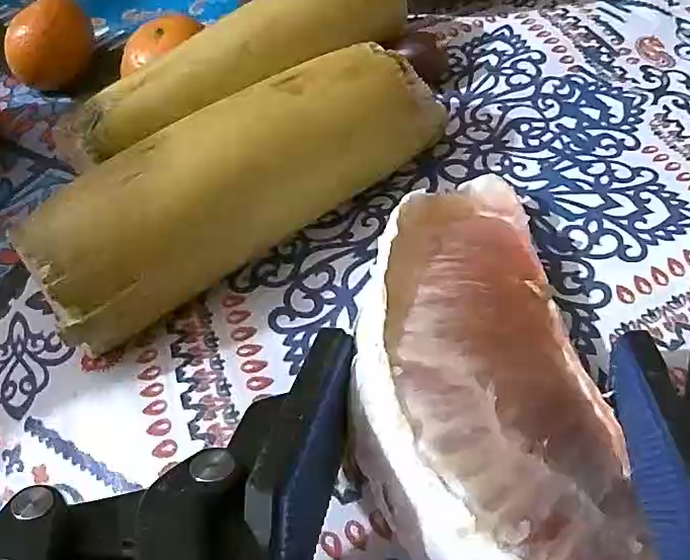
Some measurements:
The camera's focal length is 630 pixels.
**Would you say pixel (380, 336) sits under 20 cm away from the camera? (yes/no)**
yes

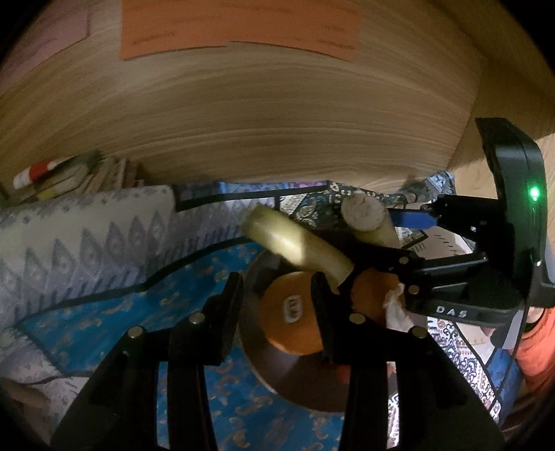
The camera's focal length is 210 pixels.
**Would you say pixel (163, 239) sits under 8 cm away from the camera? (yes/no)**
no

